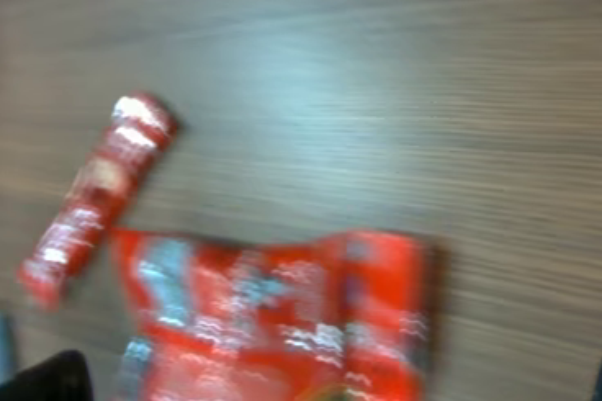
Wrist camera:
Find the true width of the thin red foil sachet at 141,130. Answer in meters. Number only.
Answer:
0.033
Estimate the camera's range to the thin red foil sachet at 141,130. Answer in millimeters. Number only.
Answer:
292
